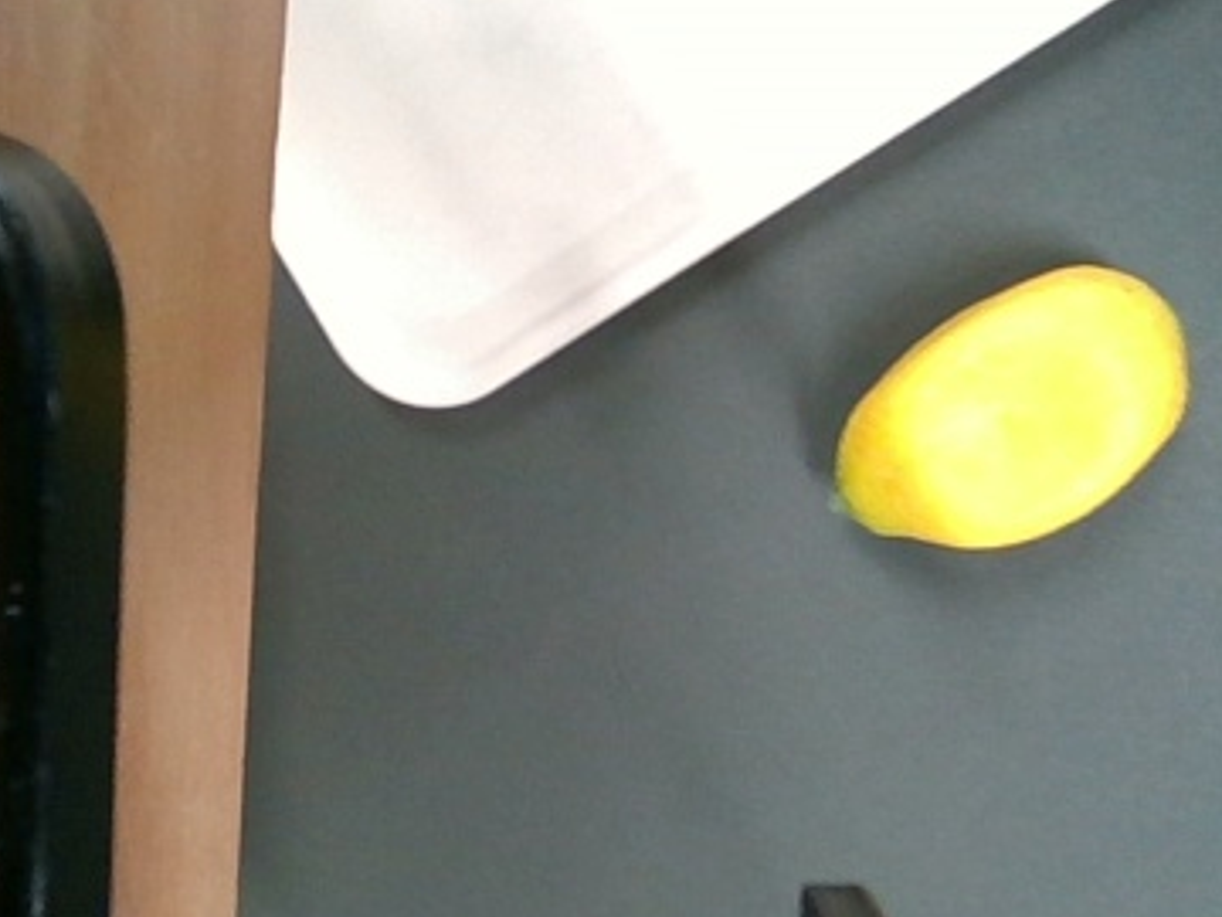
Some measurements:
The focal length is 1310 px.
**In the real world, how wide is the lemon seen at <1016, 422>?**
0.053 m

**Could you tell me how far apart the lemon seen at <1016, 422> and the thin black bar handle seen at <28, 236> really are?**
0.245 m

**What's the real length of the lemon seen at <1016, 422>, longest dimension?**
0.084 m

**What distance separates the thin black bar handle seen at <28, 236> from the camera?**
0.110 m

